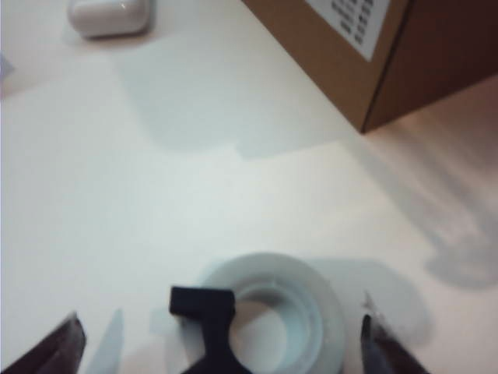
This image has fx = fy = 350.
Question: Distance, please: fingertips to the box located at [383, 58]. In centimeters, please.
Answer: Looks like 10.8 centimeters.

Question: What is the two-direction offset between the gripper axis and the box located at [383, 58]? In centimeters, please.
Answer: The gripper should go 5.5 centimeters right and 5.8 centimeters up.

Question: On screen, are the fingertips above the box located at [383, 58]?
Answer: No.

